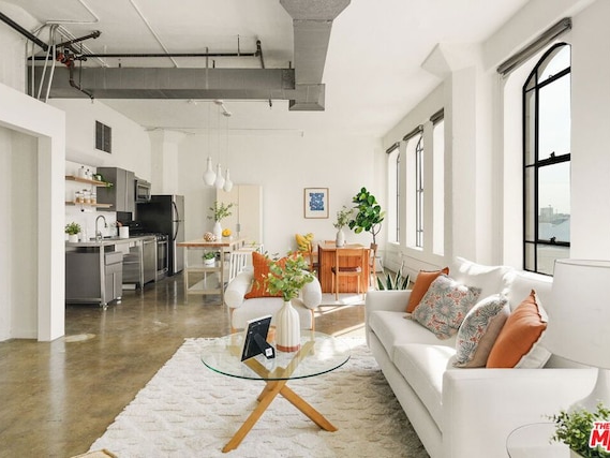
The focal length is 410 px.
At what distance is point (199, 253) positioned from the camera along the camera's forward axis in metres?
9.64

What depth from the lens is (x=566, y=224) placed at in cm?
371

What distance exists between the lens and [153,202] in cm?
864

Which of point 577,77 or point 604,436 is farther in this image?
point 577,77

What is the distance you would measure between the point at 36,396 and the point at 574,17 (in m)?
4.89

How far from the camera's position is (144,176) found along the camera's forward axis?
8.67m

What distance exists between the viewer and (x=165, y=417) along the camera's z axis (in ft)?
8.51

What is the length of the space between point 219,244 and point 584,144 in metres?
4.44

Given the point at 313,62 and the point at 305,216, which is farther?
the point at 305,216

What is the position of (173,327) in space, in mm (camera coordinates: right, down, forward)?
(-1525, 1139, 4693)

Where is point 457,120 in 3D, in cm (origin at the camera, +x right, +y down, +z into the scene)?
(168, -120, 454)

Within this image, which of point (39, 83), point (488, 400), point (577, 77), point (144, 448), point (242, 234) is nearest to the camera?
point (488, 400)

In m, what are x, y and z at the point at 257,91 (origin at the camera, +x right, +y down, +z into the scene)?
(-0.57, -1.67, 4.95)

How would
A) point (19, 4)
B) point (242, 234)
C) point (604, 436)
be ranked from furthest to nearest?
point (242, 234), point (19, 4), point (604, 436)

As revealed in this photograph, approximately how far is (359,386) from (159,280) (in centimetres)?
595

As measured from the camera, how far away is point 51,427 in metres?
2.47

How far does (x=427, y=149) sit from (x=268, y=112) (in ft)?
9.61

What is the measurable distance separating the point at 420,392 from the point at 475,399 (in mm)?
534

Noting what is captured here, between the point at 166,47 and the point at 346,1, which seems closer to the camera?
the point at 346,1

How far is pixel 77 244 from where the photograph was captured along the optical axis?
555 centimetres

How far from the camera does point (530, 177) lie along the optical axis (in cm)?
424

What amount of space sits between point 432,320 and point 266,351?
129 centimetres

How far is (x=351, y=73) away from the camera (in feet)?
17.7
